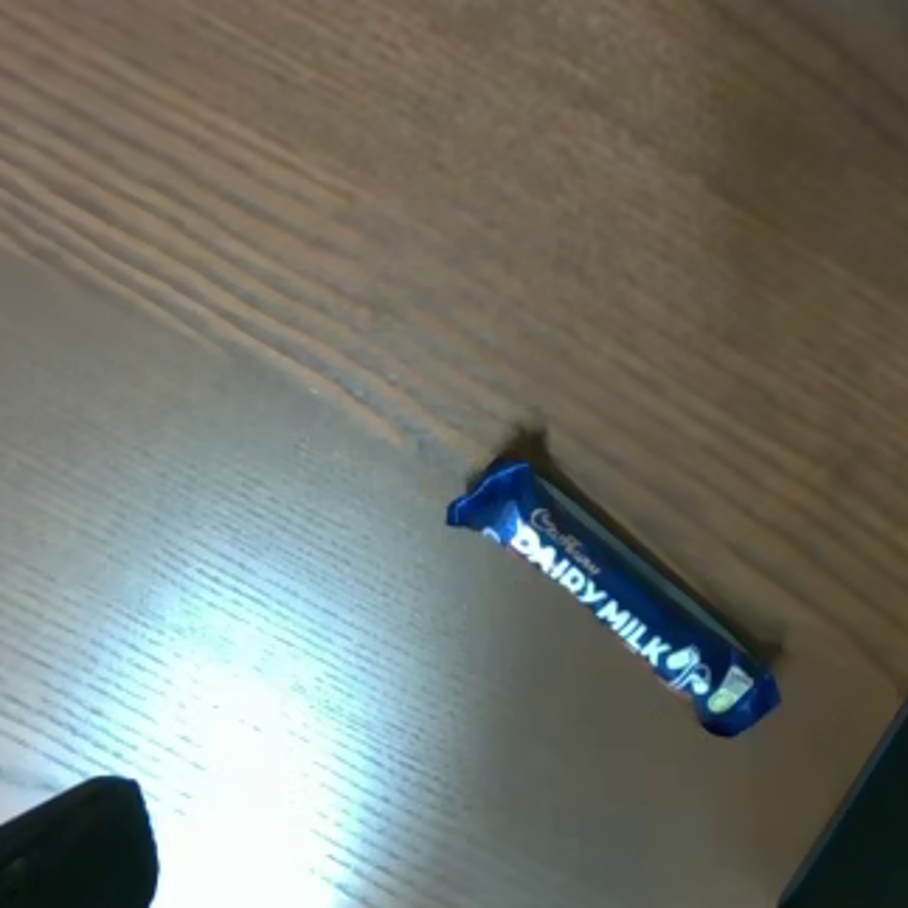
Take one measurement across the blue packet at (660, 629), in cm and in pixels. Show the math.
Physical size ≈ 14.2 cm
Endpoints: (476, 482), (763, 712)
Size in pixels = √((763 - 476)² + (712 - 482)²) = 368 px
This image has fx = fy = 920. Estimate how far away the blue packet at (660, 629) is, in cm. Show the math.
Distance = focal length · physical size / size in pixels = 920 · 14.2 / 368 = 35.5 cm
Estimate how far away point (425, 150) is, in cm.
33.9
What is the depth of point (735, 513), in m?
0.364
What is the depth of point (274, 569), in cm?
35.7
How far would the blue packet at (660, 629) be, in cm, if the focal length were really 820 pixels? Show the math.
Distance = focal length · physical size / size in pixels = 820 · 14.2 / 368 = 31.6 cm
